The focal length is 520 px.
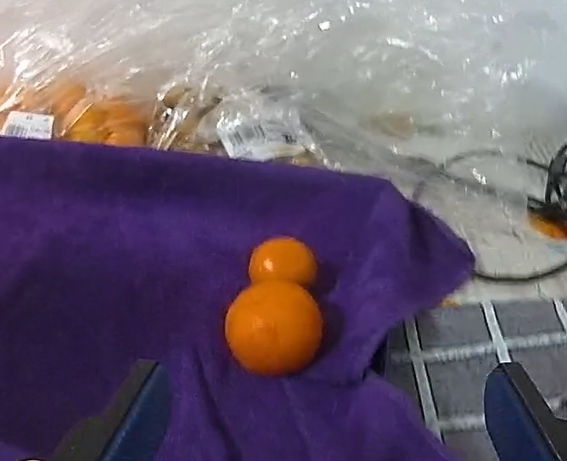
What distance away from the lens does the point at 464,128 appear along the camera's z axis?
36.1cm

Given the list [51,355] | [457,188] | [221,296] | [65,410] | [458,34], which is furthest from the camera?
[457,188]

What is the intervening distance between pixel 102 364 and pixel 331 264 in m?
0.129

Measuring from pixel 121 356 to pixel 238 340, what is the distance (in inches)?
2.44

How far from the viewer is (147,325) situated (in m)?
0.249

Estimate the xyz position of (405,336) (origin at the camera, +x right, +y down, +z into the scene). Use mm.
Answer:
(60, 53, 251)

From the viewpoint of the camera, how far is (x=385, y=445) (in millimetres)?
170

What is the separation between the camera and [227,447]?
198 mm

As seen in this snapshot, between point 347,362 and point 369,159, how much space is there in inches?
6.44

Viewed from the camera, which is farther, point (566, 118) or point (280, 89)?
point (566, 118)

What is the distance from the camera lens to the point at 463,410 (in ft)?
0.707

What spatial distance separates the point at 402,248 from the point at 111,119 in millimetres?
230

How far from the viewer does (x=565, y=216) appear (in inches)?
12.89

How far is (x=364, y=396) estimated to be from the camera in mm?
194

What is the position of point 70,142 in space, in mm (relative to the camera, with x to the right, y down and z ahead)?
(-141, -58, 324)

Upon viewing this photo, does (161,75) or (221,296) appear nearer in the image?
(221,296)

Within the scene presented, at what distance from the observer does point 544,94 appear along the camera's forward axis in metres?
0.426

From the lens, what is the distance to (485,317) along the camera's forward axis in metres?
0.253

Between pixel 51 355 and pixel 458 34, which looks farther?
pixel 458 34

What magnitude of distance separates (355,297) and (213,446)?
0.095 meters

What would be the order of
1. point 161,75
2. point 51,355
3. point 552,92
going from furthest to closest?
point 552,92 > point 161,75 > point 51,355

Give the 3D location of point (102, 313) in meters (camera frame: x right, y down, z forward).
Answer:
(-0.093, 0.042, 0.254)

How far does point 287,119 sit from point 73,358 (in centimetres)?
19.6
